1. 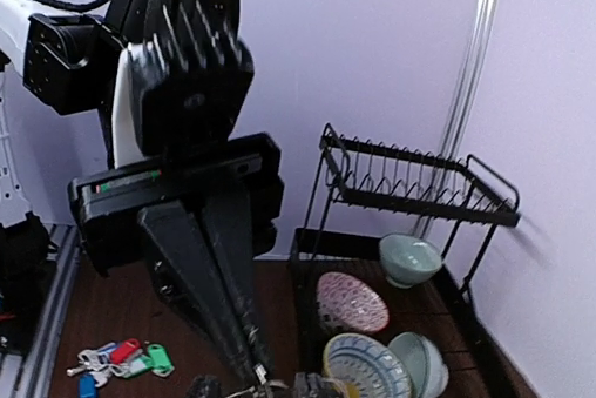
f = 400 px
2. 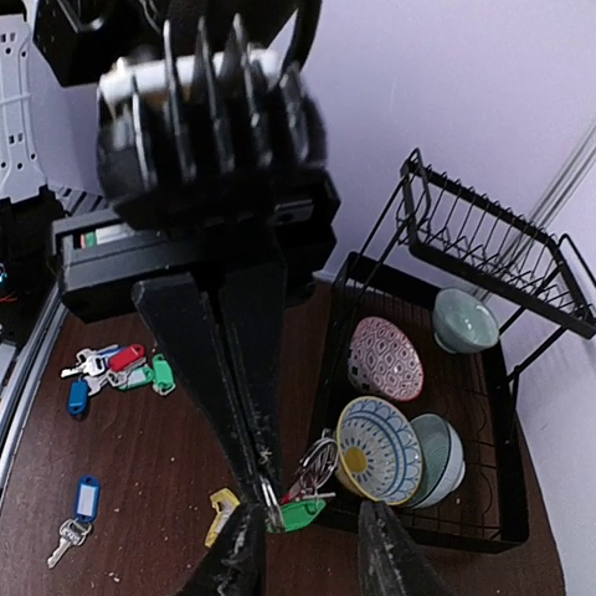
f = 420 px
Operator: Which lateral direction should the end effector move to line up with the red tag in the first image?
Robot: Left
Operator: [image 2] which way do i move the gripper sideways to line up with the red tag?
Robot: Left
